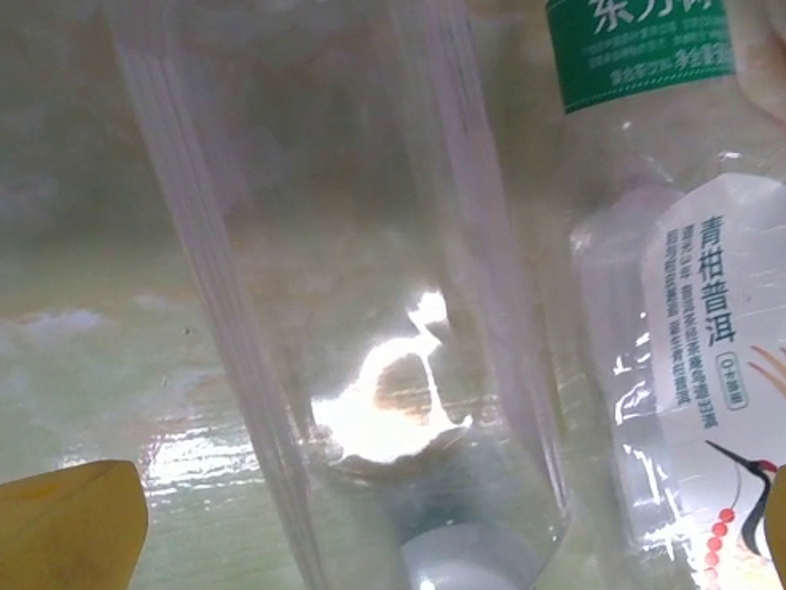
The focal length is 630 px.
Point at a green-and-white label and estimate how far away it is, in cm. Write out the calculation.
Location: (643, 26)
Edges: (555, 48), (723, 8)
Span in the image = √((723 - 555)² + (48 - 8)²) = 173 px
Real span ≈ 3.7 cm
Depth = focal length × real span / span in the image = 630 × 3.7 / 173 = 13.5 cm
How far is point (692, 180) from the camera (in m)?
0.130
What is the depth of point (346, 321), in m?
0.169
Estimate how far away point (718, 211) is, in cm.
13.2
